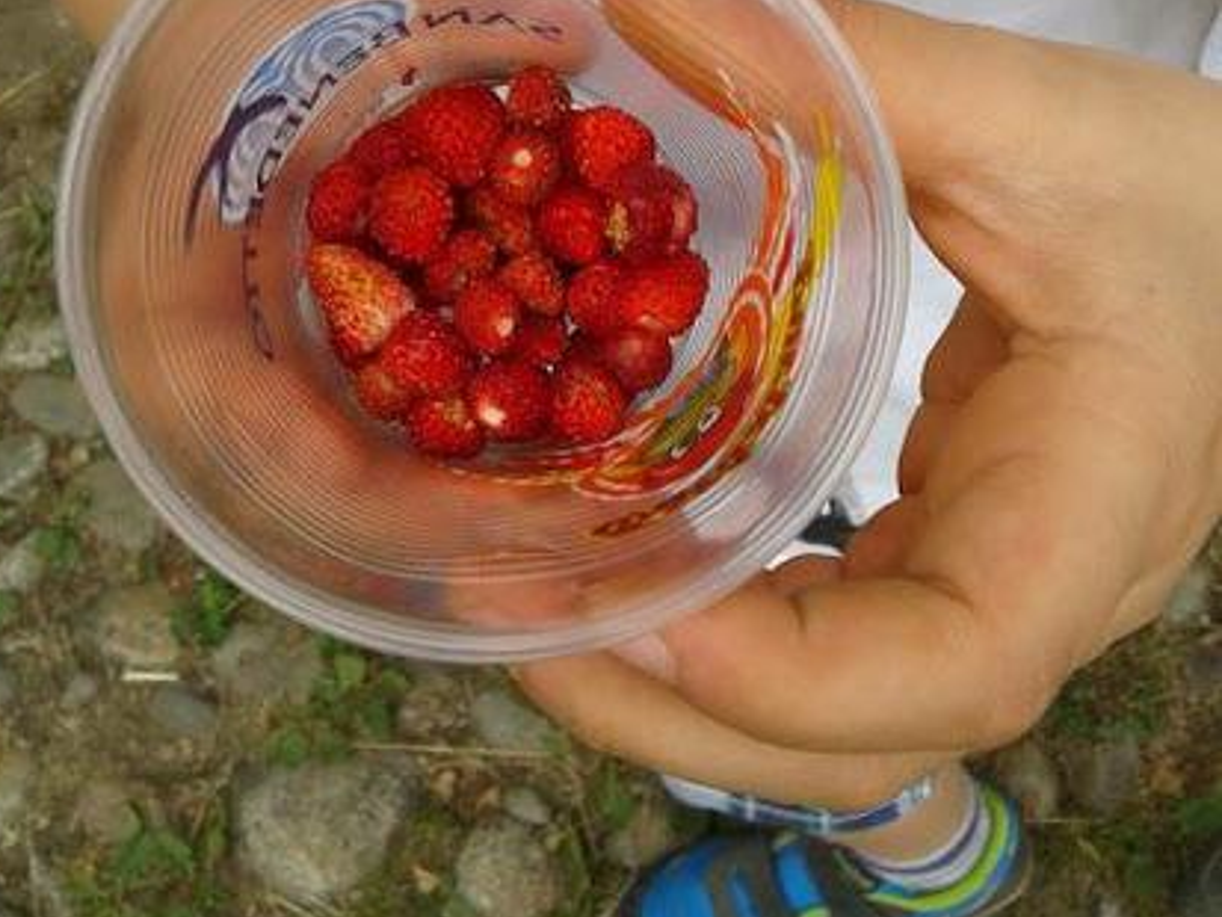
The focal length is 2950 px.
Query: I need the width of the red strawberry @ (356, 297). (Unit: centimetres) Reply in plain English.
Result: The red strawberry @ (356, 297): about 1.1 centimetres.
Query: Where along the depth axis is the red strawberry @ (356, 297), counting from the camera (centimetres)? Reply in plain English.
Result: 39.2 centimetres.
